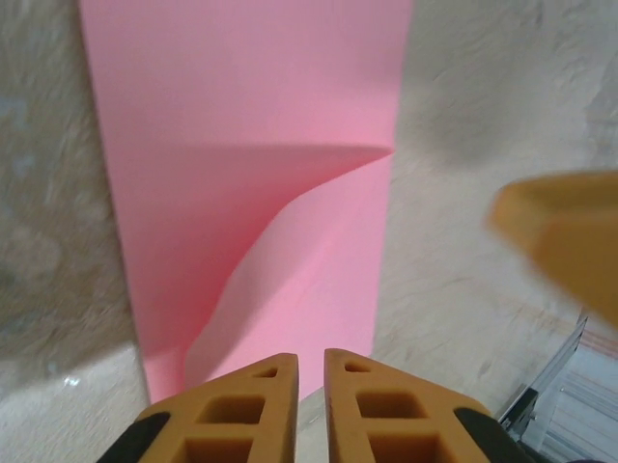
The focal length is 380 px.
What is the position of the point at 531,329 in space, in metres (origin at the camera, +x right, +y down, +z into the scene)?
(0.227, 0.101, 0.373)

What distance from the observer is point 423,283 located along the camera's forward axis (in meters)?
0.188

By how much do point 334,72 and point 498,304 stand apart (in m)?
0.239

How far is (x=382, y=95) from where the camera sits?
0.127 m

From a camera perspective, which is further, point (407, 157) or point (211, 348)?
point (407, 157)

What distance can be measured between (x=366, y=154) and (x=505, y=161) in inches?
4.69

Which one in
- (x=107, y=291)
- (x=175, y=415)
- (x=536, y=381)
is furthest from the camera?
(x=536, y=381)

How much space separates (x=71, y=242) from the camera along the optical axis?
7.9 cm

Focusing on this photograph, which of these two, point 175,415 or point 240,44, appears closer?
point 175,415

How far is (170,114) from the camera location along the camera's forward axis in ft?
0.276

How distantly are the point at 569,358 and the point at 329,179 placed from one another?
655 millimetres

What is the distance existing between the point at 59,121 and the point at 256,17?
0.050 m

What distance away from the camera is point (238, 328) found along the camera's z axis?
117 mm

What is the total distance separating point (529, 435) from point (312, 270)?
2.205 ft

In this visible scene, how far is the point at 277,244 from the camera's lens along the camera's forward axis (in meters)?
0.117

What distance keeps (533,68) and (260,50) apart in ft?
0.561

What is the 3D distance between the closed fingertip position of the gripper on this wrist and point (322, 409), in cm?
8.2

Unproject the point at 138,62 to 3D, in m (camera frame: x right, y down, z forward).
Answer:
(-0.034, -0.034, 0.077)

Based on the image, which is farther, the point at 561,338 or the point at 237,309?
the point at 561,338

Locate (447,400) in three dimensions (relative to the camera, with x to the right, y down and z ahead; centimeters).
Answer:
(2.5, 3.0, 6.6)

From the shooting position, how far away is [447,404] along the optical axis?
2.54 inches

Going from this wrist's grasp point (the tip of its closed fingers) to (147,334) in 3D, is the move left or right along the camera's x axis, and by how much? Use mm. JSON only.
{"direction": "left", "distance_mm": 42}

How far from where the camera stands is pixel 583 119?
0.276 metres

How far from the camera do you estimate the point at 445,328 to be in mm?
226

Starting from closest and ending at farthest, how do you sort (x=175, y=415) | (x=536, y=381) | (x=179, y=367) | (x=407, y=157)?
(x=175, y=415)
(x=179, y=367)
(x=407, y=157)
(x=536, y=381)

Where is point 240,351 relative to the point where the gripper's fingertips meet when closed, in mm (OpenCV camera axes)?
(-22, 5, 28)

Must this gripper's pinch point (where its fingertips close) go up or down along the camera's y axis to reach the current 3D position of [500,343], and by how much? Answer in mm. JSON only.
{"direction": "down", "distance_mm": 63}
